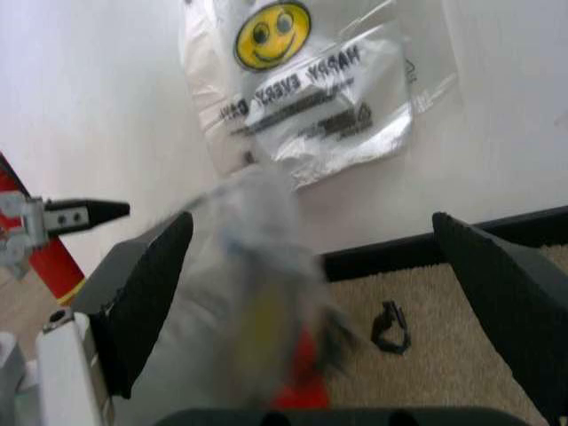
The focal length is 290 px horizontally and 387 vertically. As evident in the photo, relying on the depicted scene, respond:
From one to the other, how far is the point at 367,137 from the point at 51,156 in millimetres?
732

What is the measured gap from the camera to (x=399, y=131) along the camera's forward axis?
0.414 metres

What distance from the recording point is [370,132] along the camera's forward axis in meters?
0.427

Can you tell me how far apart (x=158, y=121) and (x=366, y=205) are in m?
0.410

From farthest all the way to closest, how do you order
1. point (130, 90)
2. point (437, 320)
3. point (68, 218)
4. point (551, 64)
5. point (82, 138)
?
point (82, 138)
point (130, 90)
point (437, 320)
point (551, 64)
point (68, 218)

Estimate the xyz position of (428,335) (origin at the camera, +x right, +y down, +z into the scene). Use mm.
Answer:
(224, 135, 434)

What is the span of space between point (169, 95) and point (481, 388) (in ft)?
1.922

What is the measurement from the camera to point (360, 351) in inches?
18.21

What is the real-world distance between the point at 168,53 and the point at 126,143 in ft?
0.644

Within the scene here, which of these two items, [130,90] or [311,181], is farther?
[130,90]

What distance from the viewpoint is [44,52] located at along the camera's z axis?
0.564 meters

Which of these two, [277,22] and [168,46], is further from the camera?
[168,46]

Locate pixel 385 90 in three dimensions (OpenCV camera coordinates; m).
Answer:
(0.147, -0.132, 0.402)

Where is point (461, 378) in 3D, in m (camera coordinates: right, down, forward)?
(0.239, 0.159, 0.375)

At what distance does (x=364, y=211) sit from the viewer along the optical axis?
1.678ft

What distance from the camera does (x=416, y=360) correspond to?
0.416 metres

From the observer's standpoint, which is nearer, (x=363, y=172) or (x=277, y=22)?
(x=277, y=22)

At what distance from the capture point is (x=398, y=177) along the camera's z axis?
466mm

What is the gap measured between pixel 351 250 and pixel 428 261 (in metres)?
0.135

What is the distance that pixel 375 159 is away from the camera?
0.432 meters

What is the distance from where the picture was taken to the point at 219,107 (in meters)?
0.445

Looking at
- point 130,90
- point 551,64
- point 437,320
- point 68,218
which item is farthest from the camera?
point 130,90

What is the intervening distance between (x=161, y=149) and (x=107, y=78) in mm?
136
